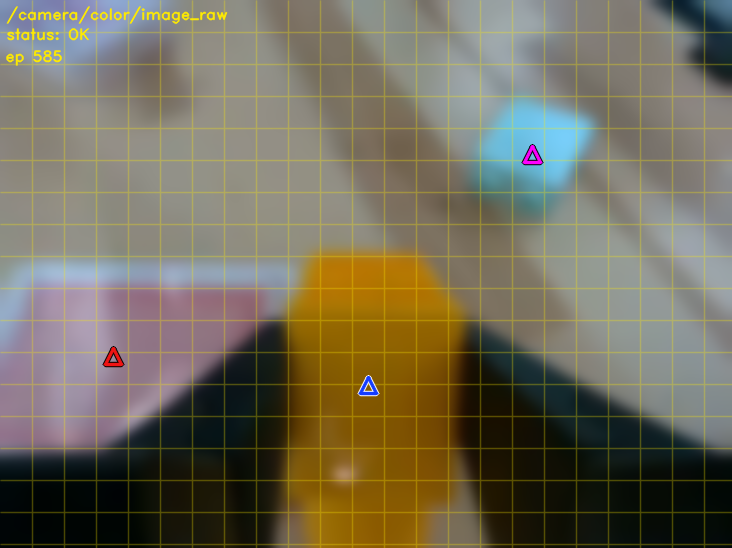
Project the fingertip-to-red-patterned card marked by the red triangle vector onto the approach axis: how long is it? about 34 mm
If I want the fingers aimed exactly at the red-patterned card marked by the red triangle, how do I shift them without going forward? left by 69 mm, then down by 23 mm
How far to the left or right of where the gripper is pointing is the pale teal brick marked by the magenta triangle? right by 63 mm
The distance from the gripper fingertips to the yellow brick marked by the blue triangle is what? about 18 mm
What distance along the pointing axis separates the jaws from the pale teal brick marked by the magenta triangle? about 94 mm
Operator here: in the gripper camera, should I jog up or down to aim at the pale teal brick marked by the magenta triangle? up
